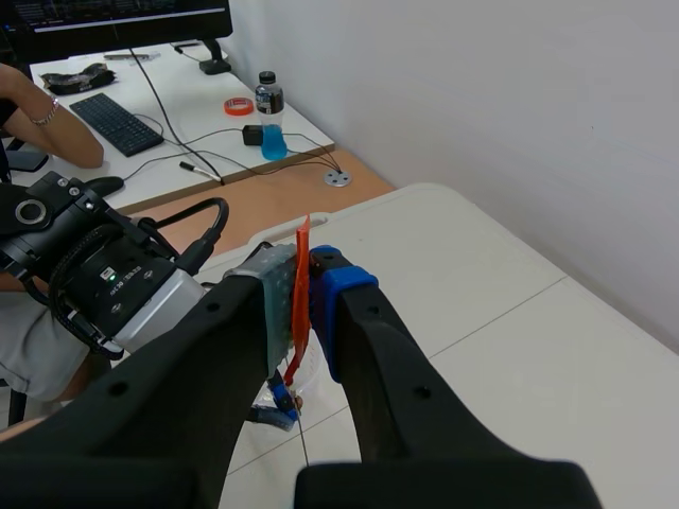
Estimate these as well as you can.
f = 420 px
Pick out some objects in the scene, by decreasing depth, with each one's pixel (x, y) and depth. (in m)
- black keyboard: [127, 134], 1.176 m
- black power adapter: [253, 135], 1.147 m
- plastic bottle: [268, 94], 1.003 m
- black computer mouse: [104, 187], 0.985 m

